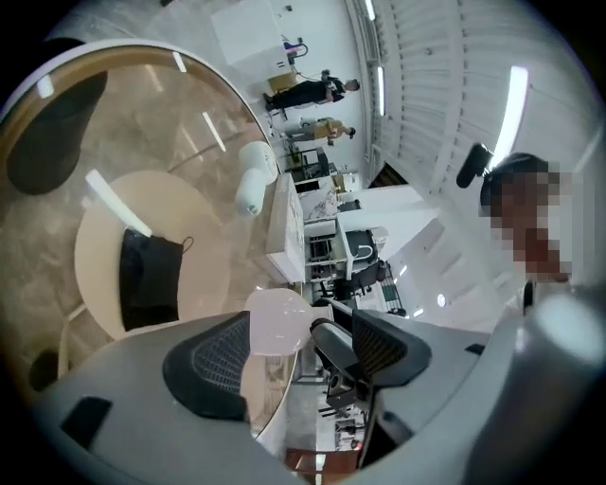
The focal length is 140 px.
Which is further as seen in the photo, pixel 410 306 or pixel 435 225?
pixel 410 306

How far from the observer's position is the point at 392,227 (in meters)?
3.327

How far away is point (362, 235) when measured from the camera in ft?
7.175

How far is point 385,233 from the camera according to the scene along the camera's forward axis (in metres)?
3.415

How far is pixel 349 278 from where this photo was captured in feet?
5.692

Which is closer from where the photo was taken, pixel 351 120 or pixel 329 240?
pixel 329 240

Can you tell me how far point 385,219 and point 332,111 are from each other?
3823 mm

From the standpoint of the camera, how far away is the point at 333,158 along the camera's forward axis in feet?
15.217

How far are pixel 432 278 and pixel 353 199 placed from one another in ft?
17.129

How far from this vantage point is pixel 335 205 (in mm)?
2057

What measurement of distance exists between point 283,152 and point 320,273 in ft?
8.344

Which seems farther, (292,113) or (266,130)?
(292,113)

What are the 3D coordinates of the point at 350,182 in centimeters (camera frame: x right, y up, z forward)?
(190.1, 240.9, 534.3)

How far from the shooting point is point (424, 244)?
500.4 centimetres

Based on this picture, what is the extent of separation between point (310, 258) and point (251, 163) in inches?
66.69

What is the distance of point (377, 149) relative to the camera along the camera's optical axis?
3700 millimetres

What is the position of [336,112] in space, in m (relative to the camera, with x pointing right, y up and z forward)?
(1.001, 3.934, 3.381)
